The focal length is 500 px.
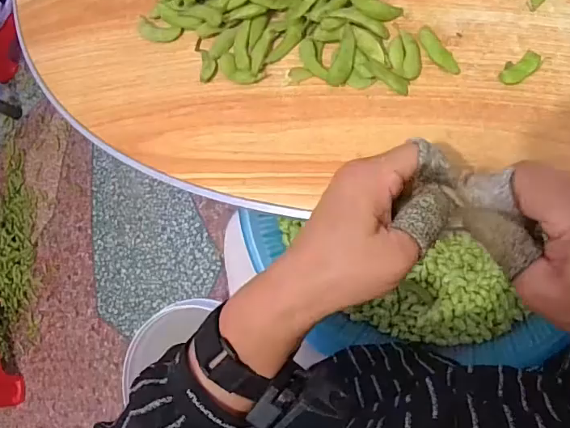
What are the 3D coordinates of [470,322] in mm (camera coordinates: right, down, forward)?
(201, 120, 507)

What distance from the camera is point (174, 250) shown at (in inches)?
48.96

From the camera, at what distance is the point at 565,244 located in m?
0.198

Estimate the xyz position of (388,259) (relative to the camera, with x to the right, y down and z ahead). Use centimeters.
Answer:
(4.9, 2.1, 23.0)

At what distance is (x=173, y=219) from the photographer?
1.260m

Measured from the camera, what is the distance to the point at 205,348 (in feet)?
0.895

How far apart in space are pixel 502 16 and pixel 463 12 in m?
0.029

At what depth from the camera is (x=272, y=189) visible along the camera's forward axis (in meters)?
0.350

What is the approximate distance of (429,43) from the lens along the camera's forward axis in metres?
0.322

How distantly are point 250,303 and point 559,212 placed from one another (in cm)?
16.1

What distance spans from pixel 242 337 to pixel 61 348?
130.9cm

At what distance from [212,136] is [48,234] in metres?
1.257

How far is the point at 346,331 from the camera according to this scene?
52.5 cm

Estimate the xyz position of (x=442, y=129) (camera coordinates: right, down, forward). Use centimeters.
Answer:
(10.3, -5.7, 31.5)

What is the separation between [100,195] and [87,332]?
0.376 meters

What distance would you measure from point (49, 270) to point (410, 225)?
1.415m

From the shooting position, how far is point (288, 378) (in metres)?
0.268

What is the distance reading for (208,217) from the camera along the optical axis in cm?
121.2
